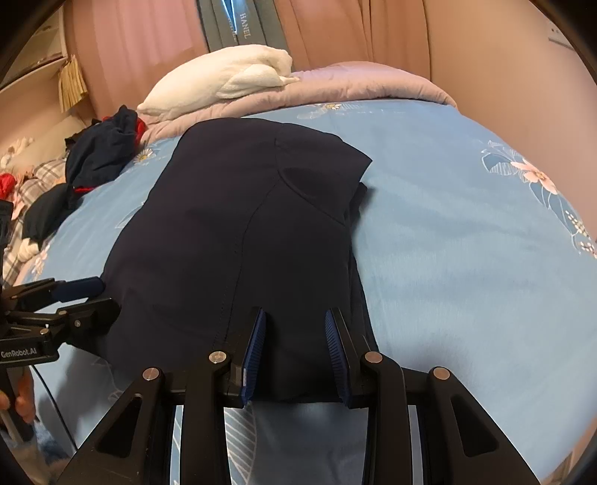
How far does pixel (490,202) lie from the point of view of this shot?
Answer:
about 16.0 centimeters
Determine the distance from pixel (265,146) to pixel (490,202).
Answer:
about 21.7 centimeters
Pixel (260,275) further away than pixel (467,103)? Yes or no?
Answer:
no
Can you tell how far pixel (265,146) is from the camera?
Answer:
about 18.4 centimeters
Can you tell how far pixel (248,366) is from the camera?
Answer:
about 7.6 centimeters
